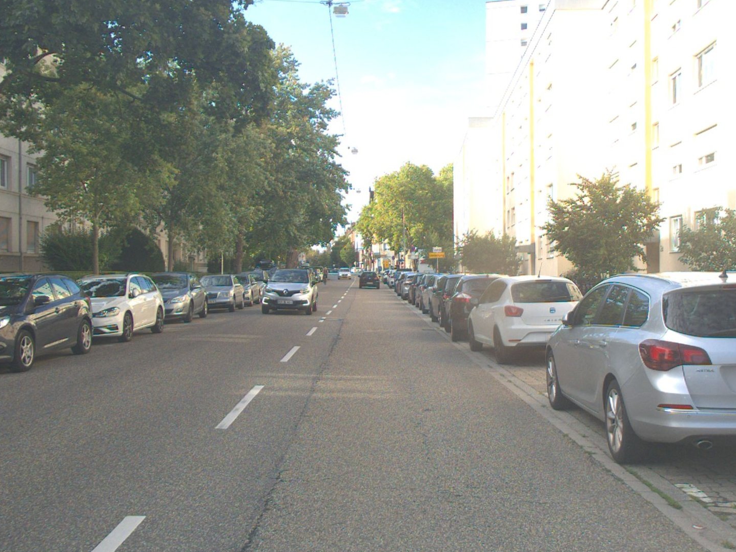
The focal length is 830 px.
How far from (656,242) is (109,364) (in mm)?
28921

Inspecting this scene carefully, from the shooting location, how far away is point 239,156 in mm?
43113

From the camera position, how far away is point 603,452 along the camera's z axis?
7097mm

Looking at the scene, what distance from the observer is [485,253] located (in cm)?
5871

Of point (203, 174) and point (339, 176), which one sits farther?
point (339, 176)

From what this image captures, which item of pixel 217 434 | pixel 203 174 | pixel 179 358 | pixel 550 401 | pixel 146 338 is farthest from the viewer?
pixel 203 174

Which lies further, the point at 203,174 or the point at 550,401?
the point at 203,174

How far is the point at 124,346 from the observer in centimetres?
1665

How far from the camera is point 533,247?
5378cm

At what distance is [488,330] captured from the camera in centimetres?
1520

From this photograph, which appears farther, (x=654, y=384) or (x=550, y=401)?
(x=550, y=401)

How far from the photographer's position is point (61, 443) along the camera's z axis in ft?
24.0

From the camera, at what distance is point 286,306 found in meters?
29.1

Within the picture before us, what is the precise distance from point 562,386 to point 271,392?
12.0 feet

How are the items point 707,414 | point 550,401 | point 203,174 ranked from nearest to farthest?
point 707,414 < point 550,401 < point 203,174

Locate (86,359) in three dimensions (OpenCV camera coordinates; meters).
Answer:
(-4.76, 1.34, 14.29)

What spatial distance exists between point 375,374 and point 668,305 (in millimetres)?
6835

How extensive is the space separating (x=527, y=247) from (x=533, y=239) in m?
2.23

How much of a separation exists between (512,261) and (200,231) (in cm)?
2184

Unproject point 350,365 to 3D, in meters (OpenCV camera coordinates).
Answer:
(-0.28, 1.40, 13.64)

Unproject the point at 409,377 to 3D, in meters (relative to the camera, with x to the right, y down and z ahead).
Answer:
(0.61, 1.42, 12.06)

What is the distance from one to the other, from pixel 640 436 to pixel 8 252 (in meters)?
42.1

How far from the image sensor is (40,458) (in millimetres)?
6766
